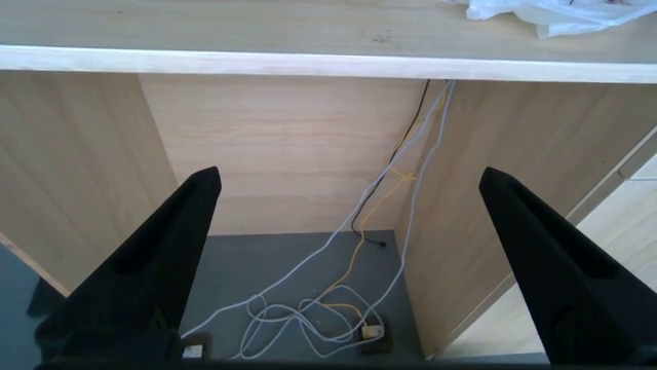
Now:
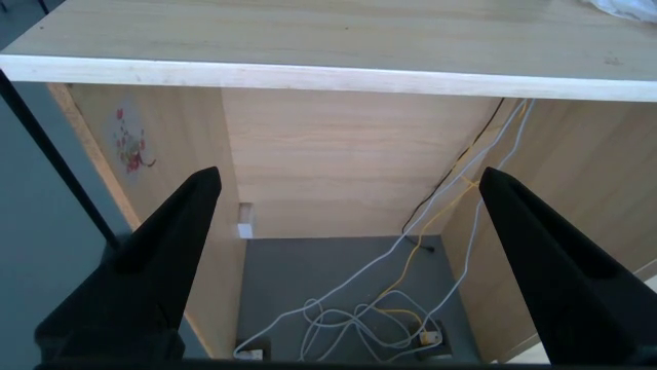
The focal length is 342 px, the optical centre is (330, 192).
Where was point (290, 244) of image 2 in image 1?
[240, 239]
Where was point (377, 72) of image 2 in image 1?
[76, 46]
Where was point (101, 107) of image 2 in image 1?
out of view
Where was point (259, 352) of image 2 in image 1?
[199, 347]
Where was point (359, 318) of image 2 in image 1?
[302, 312]
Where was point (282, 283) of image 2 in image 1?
[229, 278]
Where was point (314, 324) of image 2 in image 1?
[256, 319]
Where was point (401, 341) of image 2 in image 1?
[342, 335]
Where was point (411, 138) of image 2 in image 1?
[342, 131]
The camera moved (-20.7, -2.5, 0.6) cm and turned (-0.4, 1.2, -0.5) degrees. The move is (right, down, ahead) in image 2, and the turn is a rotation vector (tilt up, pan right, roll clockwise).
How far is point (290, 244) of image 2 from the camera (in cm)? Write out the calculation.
Same point in image 1: (240, 239)
Lens distortion: small
Without the rotation = (240, 239) rotated by (0.4, -1.2, 0.5) degrees = (232, 236)
Shift in x = 232 - 290 = -58 px
Pixels from centre = 232 - 330 = -98 px
Depth = (focal length · move right - pixels from centre · move ahead) / shift = (342 · (-20.7) - (-98) · 0.6) / (-58) = (-7079.4 - (-58.8)) / (-58) = -7020.6 / (-58) = 121.0 cm
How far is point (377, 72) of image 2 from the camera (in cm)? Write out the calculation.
Same point in image 1: (76, 46)
Lens distortion: small
Without the rotation = (76, 46) rotated by (0.4, -1.2, 0.5) degrees = (65, 39)
Shift in x = 65 - 377 = -312 px
Pixels from centre = 65 - 330 = -265 px
Depth = (focal length · move right - pixels from centre · move ahead) / shift = (342 · (-20.7) - (-265) · 0.6) / (-312) = (-7079.4 - (-159)) / (-312) = -6920.4 / (-312) = 22.2 cm
